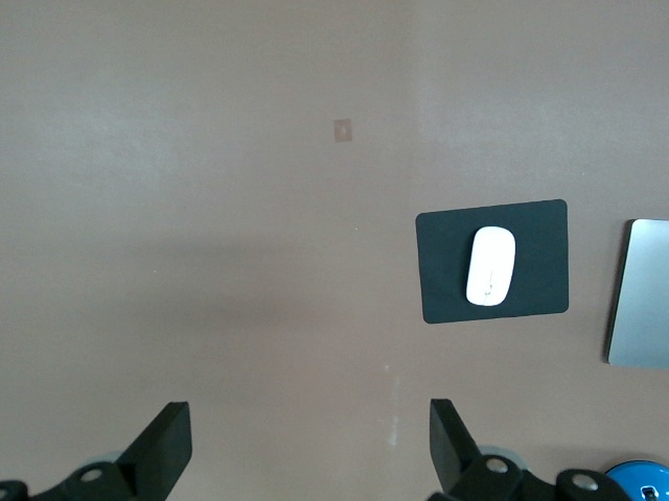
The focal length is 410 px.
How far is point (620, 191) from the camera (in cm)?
54.8
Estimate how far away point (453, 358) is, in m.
0.60
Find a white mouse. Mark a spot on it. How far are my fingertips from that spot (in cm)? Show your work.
Where the fingertips would meet: pixel (312, 407), depth: about 16.4 cm
White mouse: pixel (493, 251), depth: about 55.3 cm
Ahead = object depth - fingertip depth = 55.3 - 16.4 = 38.9 cm
Right of the fingertips: about 22.4 cm
Down from the fingertips: about -6.8 cm
Straight-line distance = sqrt(ahead^2 + right^2 + down^2) = sqrt(38.9^2 + 22.4^2 + (-6.8)^2) = 45.4 cm
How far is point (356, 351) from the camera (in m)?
0.61
